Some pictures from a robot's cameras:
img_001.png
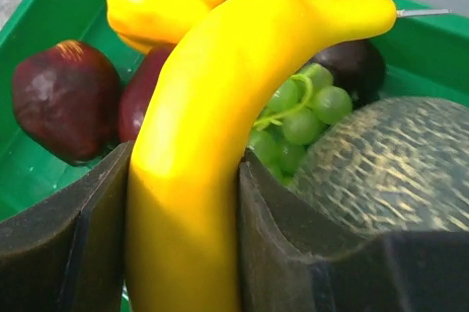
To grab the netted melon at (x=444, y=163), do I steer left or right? Right.
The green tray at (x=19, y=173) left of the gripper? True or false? True.
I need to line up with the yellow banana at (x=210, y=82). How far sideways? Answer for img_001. Right by 0.008 meters.
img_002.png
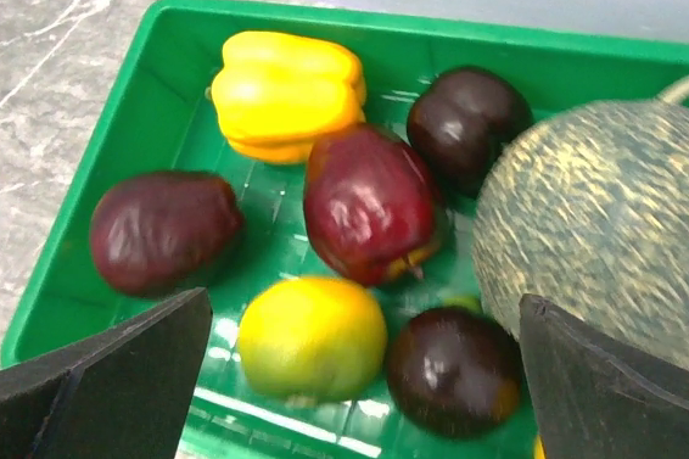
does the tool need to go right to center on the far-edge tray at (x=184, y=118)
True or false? False.
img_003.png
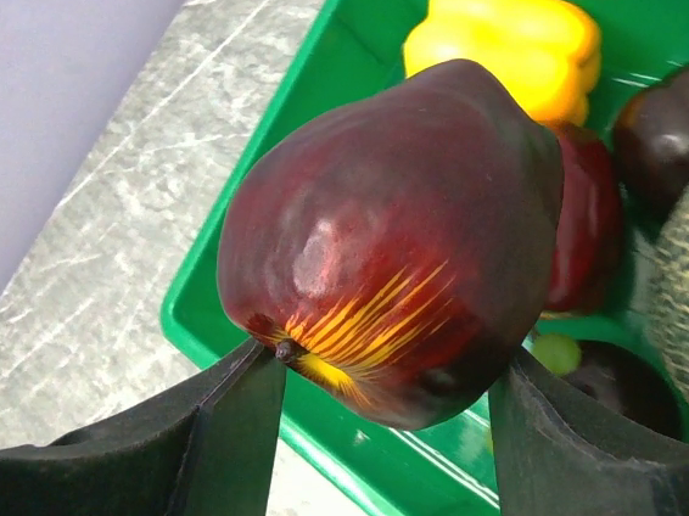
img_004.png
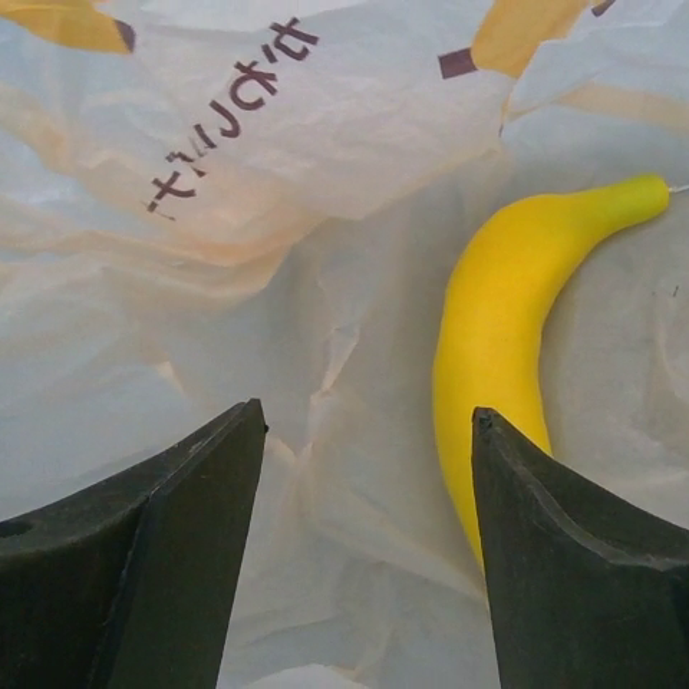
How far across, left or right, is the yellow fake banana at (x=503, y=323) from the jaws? Right by 0.042 meters.
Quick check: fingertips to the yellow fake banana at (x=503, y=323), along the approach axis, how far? Approximately 0.048 meters.
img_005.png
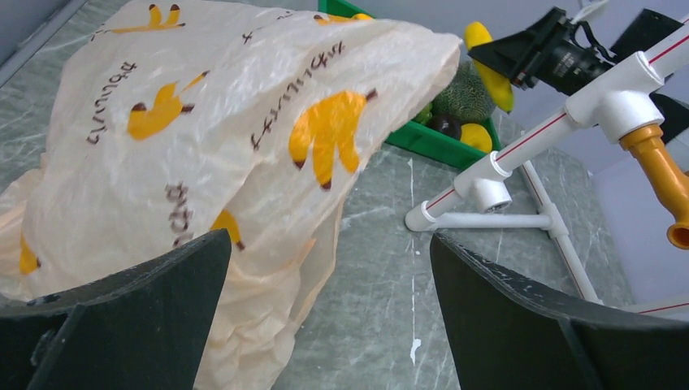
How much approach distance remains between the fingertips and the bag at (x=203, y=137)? Approximately 0.052 meters.
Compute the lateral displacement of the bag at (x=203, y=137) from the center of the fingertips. Left by 0.064 meters.
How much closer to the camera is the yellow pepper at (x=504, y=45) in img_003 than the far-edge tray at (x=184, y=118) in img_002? 0.141 meters.
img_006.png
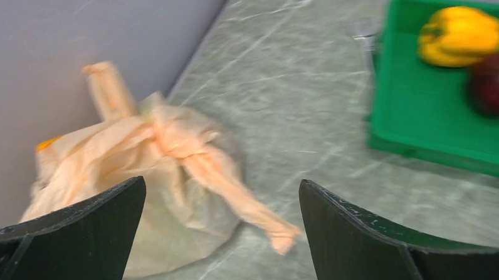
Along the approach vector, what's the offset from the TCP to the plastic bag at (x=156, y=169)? Approximately 0.088 meters.
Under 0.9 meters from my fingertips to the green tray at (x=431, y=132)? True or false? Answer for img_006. True.
